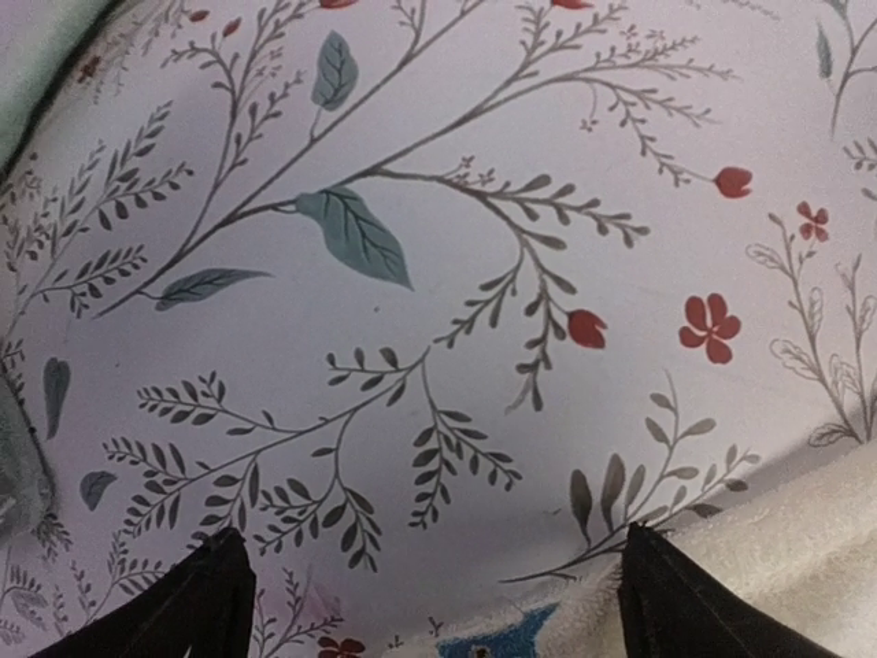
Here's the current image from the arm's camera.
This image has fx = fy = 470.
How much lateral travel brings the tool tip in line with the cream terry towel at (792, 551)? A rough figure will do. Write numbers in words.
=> Nine centimetres to the right.
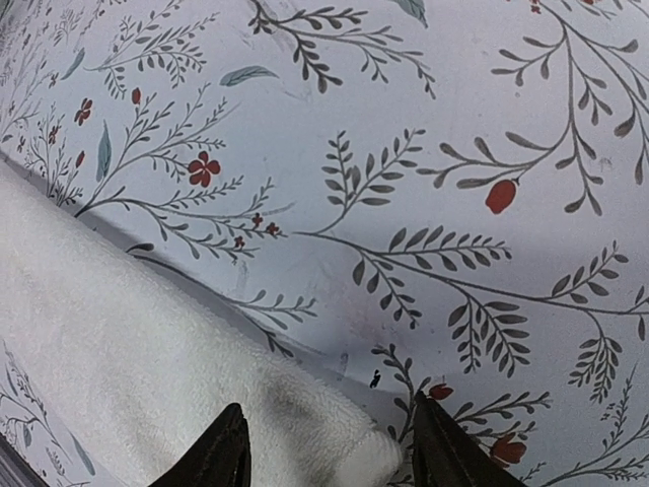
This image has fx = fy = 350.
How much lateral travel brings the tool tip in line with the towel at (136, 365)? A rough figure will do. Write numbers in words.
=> Eight centimetres to the left.
